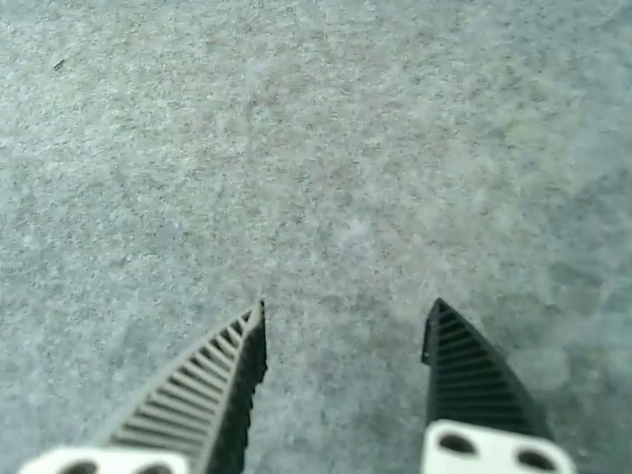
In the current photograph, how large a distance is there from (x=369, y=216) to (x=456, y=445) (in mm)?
121

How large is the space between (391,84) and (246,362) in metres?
0.167

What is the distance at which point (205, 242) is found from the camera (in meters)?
0.198

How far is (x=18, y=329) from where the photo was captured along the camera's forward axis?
19.7 centimetres

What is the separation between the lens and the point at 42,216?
0.224 meters

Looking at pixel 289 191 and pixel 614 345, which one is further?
pixel 289 191

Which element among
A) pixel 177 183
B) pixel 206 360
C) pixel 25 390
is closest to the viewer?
pixel 206 360

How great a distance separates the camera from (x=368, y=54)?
0.234 metres

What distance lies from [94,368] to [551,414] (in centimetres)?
17.0

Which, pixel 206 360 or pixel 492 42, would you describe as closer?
pixel 206 360

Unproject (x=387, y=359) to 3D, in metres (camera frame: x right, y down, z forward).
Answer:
(0.026, 0.044, 0.161)

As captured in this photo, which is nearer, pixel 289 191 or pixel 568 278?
pixel 568 278

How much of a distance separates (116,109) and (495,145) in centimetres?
20.1

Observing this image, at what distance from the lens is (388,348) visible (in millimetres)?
163

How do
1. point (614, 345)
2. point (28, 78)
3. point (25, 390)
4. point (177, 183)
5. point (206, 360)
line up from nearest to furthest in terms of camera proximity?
1. point (206, 360)
2. point (614, 345)
3. point (25, 390)
4. point (177, 183)
5. point (28, 78)

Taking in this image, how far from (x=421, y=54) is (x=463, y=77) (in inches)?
1.05

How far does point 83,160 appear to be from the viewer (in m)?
0.237

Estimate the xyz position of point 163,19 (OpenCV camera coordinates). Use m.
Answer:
(-0.095, -0.138, 0.280)

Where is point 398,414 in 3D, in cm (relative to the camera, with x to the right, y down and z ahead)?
(2.8, 6.0, 15.2)

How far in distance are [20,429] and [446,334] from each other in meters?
0.171

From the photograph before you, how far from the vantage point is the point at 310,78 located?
9.17 inches

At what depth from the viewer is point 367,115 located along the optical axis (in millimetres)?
215

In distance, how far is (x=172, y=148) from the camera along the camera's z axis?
0.749 feet
